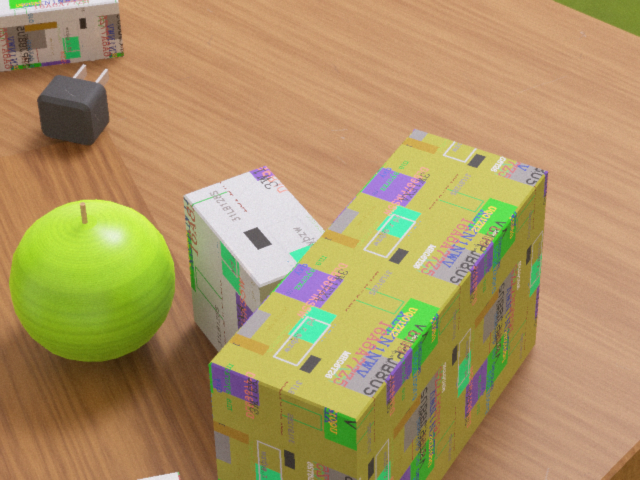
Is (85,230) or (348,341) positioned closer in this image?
(348,341)

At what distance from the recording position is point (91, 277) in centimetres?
77.6

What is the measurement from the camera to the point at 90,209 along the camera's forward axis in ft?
2.617

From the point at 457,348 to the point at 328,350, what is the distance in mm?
69

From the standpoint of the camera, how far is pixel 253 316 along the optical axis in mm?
694

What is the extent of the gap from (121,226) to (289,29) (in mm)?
264

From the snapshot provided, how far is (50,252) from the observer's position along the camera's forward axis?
0.782m

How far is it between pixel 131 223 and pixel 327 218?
0.130 metres

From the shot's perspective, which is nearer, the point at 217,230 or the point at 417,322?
the point at 417,322

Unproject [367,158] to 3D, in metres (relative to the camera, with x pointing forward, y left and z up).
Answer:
(0.930, -0.024, 0.041)

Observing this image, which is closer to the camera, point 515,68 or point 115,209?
point 115,209

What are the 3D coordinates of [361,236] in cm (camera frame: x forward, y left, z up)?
(72.8, -1.6, 0.1)

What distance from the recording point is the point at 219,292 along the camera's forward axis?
0.792 metres

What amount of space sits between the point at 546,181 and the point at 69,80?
0.951 feet

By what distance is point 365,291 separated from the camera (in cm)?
70.3

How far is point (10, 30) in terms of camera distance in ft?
3.210

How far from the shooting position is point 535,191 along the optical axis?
2.466 ft
